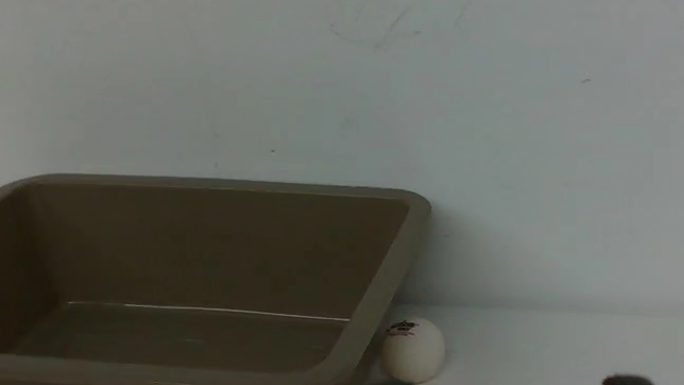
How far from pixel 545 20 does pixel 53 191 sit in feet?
1.19

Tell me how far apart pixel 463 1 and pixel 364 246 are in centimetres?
17.9

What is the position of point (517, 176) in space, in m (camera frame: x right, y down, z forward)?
(0.119, -0.011, 0.649)

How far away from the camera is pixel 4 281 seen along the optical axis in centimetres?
69.5

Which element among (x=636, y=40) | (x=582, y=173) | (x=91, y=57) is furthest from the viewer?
(x=91, y=57)

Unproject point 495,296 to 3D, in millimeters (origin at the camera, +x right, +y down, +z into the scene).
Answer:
(111, 76, 695)

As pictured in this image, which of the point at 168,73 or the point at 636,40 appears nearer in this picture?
the point at 636,40

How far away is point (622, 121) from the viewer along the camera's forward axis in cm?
61.2

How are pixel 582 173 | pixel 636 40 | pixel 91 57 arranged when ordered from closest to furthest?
pixel 636 40 → pixel 582 173 → pixel 91 57

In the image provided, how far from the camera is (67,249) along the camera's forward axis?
72.8cm

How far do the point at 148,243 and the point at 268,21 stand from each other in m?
0.18

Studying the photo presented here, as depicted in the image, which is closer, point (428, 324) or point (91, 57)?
point (428, 324)

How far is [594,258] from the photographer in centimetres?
66.1

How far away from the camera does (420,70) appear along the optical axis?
2.085 ft

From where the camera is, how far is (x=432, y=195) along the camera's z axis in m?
0.67

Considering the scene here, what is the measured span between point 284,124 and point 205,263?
11.5 centimetres

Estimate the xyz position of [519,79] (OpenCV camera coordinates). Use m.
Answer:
(0.115, -0.074, 0.619)

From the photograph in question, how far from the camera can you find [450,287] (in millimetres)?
702

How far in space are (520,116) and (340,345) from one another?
8.77 inches

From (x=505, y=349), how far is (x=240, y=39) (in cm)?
27.2

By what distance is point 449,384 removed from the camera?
607 millimetres

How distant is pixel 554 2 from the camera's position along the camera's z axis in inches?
23.24

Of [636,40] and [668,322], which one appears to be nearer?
[636,40]
